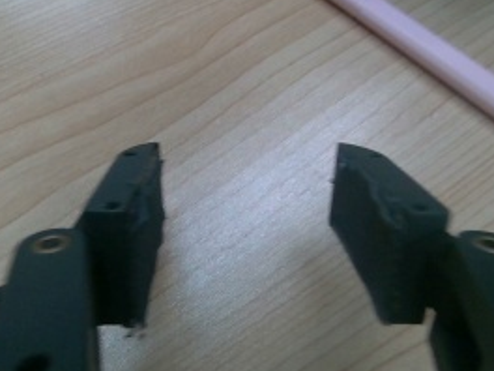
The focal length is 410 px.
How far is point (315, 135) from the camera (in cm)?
13.6
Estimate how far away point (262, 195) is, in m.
0.126
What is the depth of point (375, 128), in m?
0.138
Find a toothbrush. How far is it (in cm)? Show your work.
Pixel: (433, 49)
Edges: (414, 62), (434, 34)
Apparent size = √((434 − 414)² + (62 − 34)²) = 34 px
Physical size ≈ 1.3 cm
Depth = focal length × physical size / apparent size = 410 × 1.3 / 34 = 15.7 cm
